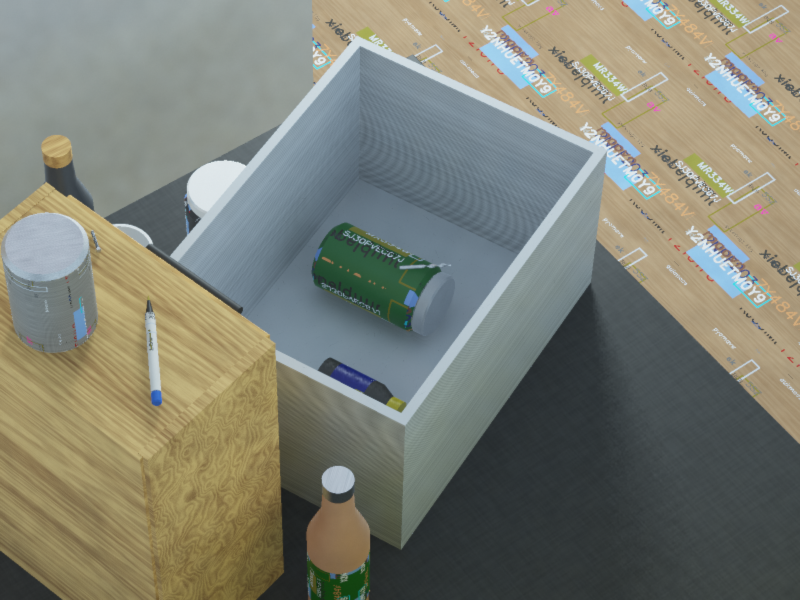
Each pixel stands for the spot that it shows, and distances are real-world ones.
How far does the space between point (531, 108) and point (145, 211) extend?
1264mm

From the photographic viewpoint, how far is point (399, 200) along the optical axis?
9.160 ft

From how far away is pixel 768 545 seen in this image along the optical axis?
8.301 ft

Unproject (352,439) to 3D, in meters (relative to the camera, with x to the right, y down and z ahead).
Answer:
(-0.046, 0.134, 2.416)

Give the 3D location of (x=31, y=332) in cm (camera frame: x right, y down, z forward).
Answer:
(-31.8, 2.8, 216.2)

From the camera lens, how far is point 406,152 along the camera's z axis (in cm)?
272.6

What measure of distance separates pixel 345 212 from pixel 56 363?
66.5 cm

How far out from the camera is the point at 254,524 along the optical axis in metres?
2.376

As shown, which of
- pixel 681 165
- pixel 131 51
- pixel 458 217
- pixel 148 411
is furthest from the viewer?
pixel 681 165

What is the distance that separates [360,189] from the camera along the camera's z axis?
9.188ft

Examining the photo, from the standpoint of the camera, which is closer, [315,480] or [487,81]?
[315,480]

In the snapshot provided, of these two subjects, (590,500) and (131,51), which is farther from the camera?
(131,51)

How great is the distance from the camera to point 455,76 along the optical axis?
3.966m

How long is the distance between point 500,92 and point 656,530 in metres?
1.519

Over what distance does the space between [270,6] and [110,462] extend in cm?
104.5

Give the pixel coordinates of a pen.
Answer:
(153, 355)

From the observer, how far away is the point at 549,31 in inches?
158.62

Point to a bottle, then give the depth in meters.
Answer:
(338, 542), 2.337 meters

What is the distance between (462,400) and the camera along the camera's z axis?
248.2 cm
